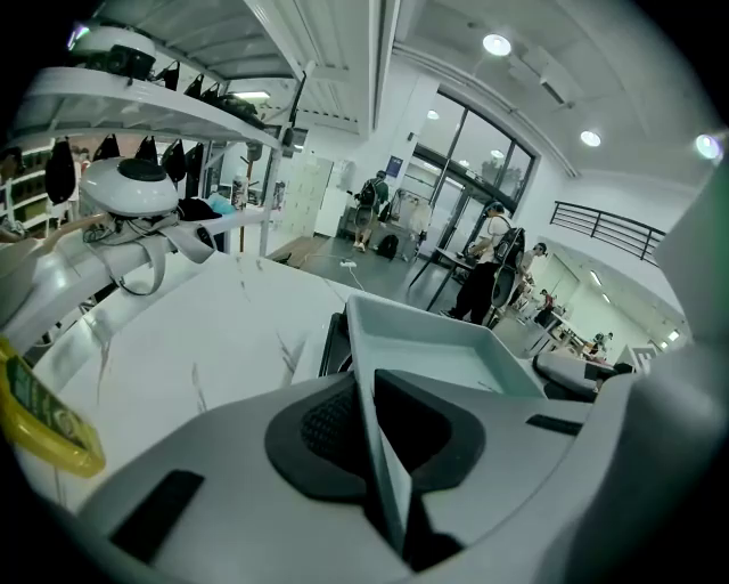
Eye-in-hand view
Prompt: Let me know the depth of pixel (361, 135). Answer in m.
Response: roughly 2.69 metres

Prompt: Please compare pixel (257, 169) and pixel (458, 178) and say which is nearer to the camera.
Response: pixel (257, 169)

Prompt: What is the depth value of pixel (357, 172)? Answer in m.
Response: roughly 3.14 metres

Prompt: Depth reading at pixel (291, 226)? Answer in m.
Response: roughly 3.18 metres

